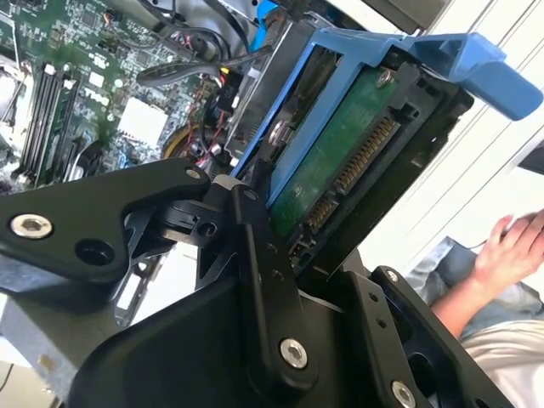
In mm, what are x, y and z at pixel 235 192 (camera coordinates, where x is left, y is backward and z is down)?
(12, -113, -3)

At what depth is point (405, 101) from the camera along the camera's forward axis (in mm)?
87

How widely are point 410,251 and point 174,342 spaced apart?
506 millimetres

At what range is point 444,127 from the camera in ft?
0.28

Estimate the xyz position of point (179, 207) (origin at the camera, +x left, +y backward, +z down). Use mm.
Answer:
(27, -102, 2)

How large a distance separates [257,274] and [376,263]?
477mm

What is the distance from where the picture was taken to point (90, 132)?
0.39 meters

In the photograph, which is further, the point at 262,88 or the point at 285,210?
the point at 262,88

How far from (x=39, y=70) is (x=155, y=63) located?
12.2cm

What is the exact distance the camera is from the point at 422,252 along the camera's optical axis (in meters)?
0.52

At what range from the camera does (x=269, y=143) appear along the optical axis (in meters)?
0.17

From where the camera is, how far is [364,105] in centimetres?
10.0

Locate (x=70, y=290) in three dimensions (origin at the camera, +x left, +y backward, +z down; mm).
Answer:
(37, -63, 16)

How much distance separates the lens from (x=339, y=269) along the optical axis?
0.371 feet

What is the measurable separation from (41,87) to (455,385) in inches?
17.06

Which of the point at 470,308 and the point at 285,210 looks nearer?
the point at 285,210

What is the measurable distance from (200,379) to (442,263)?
0.81 metres

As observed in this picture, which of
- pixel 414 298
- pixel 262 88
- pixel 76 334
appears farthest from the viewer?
pixel 262 88

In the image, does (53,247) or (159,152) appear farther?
(159,152)

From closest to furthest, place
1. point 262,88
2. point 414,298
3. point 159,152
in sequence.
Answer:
1. point 414,298
2. point 262,88
3. point 159,152

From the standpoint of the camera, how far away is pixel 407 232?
19.39 inches

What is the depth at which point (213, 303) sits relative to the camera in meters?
0.08

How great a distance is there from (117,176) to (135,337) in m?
0.05
